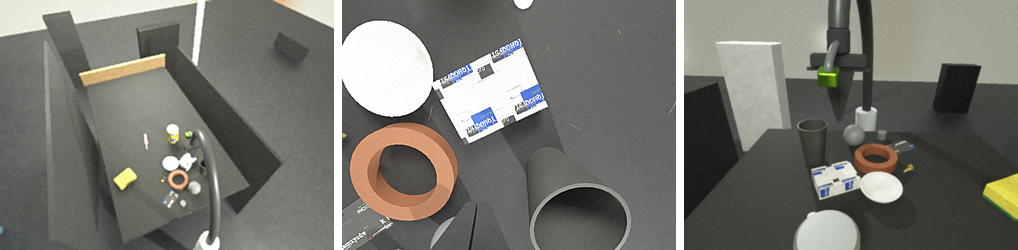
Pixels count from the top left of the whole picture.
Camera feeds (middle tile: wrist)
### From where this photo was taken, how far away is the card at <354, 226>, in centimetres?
25.9 cm

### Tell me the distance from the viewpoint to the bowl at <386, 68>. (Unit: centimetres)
21.5 cm

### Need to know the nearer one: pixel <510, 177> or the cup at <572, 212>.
The cup at <572, 212>

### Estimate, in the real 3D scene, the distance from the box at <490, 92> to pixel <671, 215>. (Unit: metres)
0.287 m

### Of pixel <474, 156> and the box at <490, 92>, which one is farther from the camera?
Pixel <474, 156>

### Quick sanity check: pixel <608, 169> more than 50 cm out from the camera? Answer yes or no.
No

